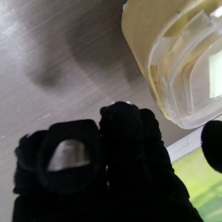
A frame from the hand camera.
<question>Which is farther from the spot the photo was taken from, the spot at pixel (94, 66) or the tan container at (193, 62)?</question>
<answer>The spot at pixel (94, 66)</answer>
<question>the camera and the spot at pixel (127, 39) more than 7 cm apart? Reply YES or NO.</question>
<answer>YES</answer>
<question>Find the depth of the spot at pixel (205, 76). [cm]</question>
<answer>11.6 cm</answer>
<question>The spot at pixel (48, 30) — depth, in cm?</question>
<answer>11.5 cm</answer>
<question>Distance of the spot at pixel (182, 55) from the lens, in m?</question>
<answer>0.096 m</answer>
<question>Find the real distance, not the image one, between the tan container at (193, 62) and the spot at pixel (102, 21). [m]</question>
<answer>0.071 m</answer>
